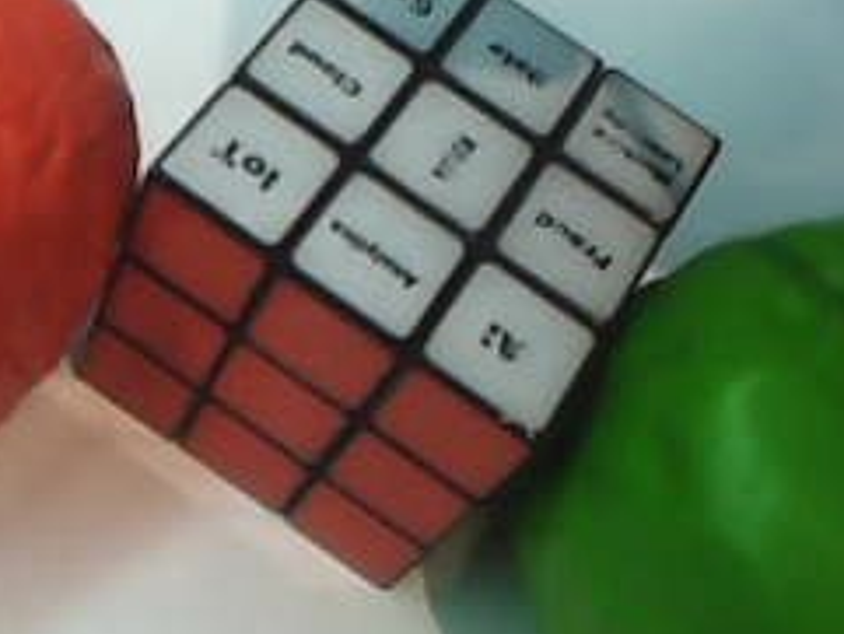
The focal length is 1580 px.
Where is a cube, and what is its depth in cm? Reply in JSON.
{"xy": [383, 253], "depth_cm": 19.0}
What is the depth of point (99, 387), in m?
0.231
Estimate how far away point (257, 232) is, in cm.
18.7
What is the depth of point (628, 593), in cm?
19.3
